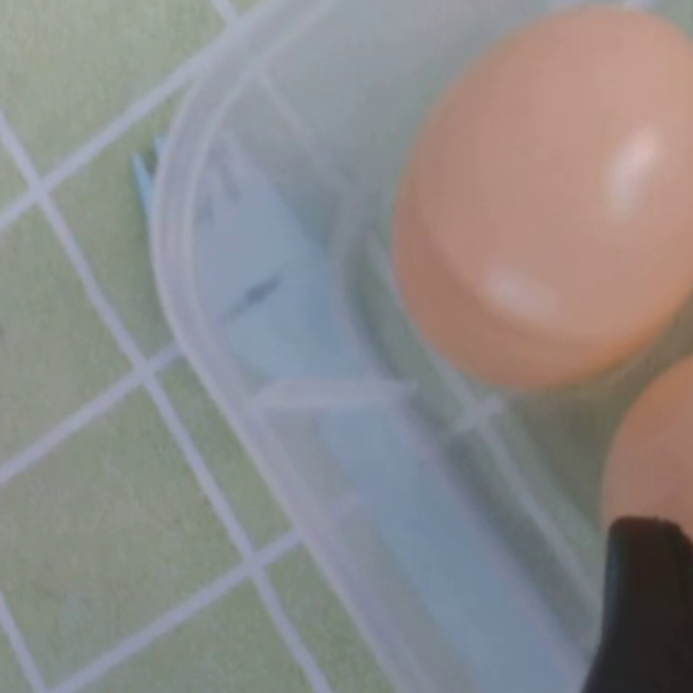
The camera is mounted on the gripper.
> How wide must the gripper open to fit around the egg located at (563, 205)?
4.4 centimeters
